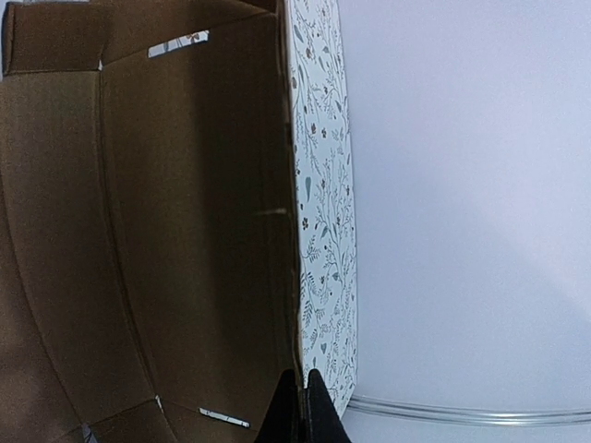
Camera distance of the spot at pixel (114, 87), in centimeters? 11.4 centimeters
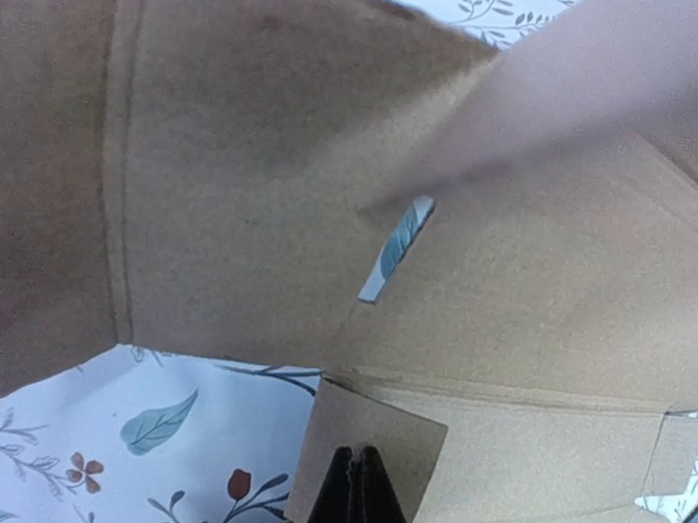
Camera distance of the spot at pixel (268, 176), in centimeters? 7.8 centimeters
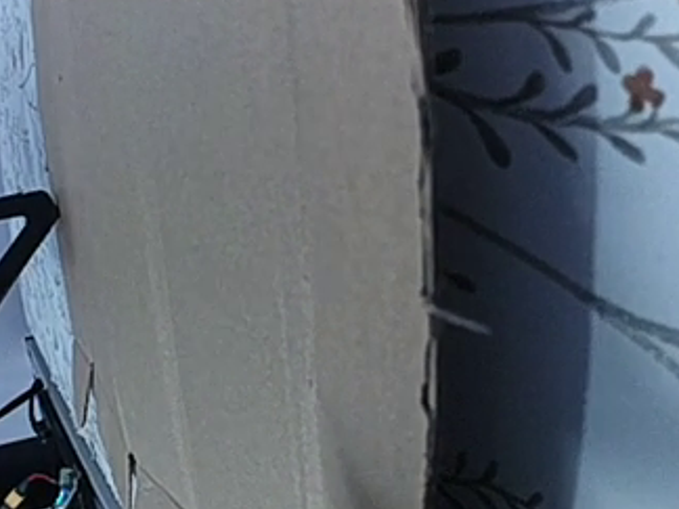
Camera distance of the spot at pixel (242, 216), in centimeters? 12.7 centimeters
